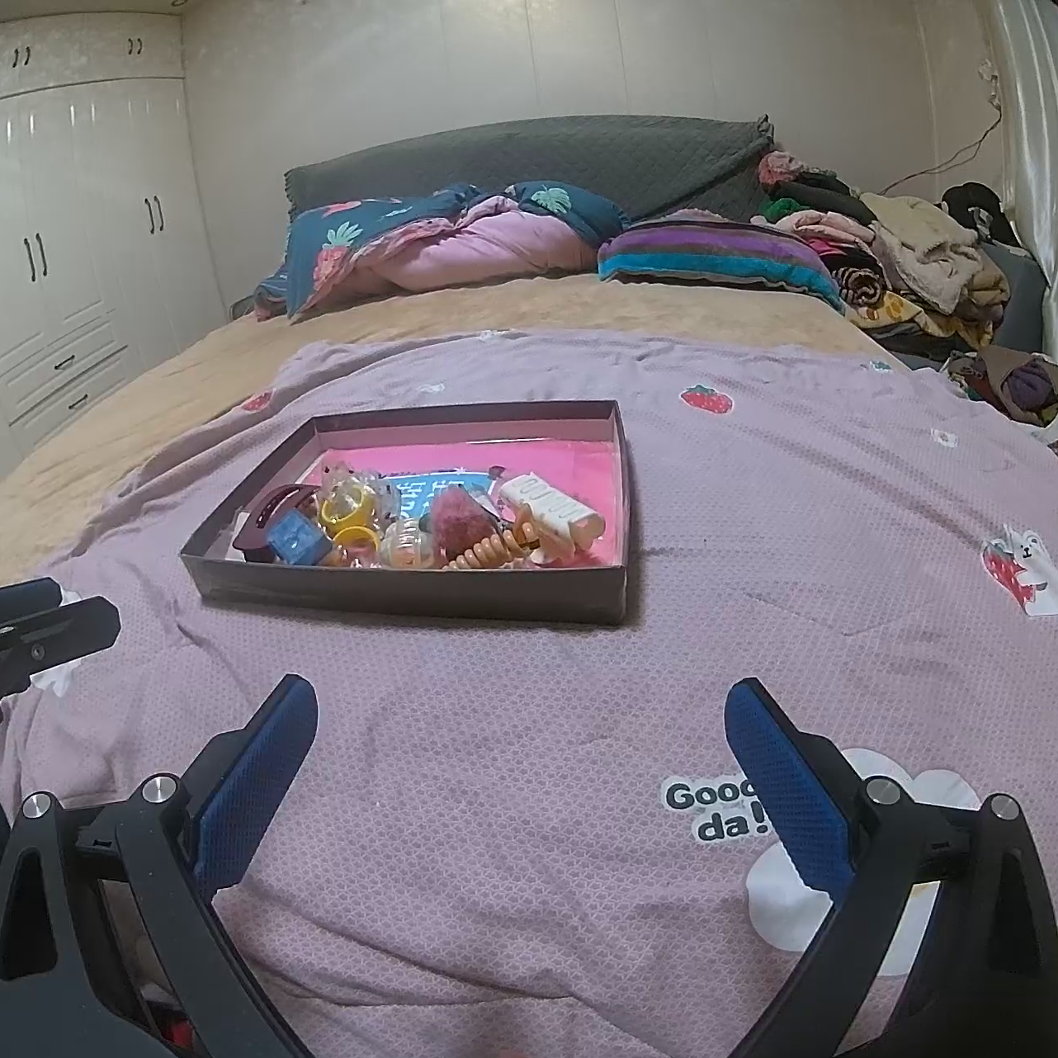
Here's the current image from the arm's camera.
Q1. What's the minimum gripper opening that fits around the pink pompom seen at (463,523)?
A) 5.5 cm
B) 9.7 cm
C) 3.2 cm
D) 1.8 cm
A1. C

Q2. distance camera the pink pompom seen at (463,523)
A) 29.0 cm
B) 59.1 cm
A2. A

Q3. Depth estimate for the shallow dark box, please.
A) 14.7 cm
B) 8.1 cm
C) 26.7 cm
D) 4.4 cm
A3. C

